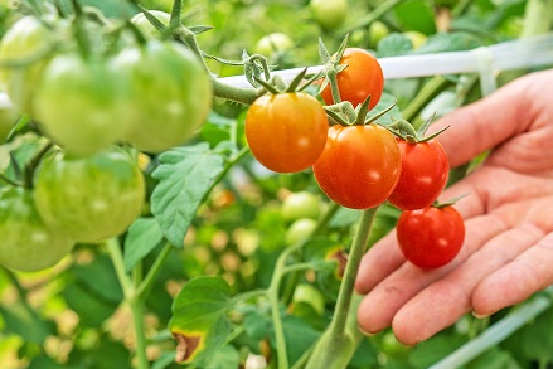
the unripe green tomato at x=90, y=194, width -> 41 mm
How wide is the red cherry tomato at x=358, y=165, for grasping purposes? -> 37 mm
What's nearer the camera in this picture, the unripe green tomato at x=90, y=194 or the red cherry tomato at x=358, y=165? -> the unripe green tomato
